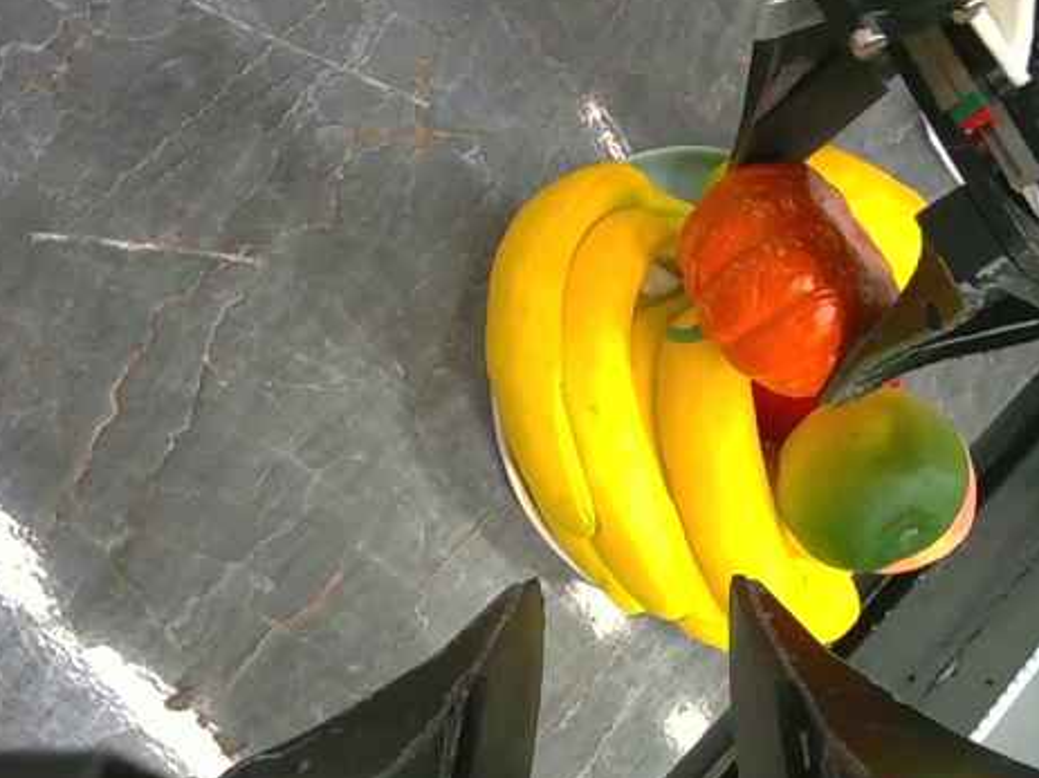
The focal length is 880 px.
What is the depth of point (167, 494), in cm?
30.5
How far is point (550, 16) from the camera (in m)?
0.360
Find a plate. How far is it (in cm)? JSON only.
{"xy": [678, 171], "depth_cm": 38.2}
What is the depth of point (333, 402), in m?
0.331
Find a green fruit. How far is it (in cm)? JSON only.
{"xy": [878, 474], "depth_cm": 31.8}
